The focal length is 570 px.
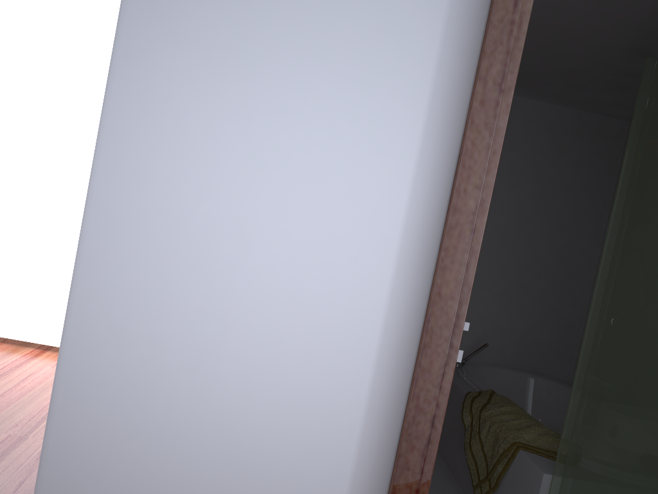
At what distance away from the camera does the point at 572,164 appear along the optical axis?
396cm

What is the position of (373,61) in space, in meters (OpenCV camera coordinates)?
(0.09, -0.39, 1.19)

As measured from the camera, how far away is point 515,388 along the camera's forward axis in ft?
12.6

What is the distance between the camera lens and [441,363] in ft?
3.89

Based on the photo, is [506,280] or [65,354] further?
[506,280]

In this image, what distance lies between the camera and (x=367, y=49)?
118 centimetres

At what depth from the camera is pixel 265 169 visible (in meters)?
1.18

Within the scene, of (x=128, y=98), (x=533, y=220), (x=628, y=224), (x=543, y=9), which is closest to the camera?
(x=128, y=98)

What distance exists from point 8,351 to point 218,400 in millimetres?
3116

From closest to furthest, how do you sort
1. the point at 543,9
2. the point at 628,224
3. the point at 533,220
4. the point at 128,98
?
1. the point at 128,98
2. the point at 628,224
3. the point at 543,9
4. the point at 533,220

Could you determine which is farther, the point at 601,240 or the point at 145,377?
the point at 601,240

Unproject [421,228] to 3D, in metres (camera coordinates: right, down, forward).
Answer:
(0.20, -0.04, 1.22)

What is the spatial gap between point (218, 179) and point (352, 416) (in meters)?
0.58

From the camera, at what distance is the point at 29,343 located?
394 cm

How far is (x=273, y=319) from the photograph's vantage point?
3.96 ft

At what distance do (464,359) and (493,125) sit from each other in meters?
2.89

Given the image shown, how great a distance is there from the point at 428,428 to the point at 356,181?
538 mm

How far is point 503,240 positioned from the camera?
396cm

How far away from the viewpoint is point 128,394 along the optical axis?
3.92 feet

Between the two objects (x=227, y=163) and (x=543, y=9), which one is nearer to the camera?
(x=227, y=163)

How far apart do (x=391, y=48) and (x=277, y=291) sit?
0.56 meters

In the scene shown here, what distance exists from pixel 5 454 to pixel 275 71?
7.13 feet

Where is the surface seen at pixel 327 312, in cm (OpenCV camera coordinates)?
(0, 14, 121)
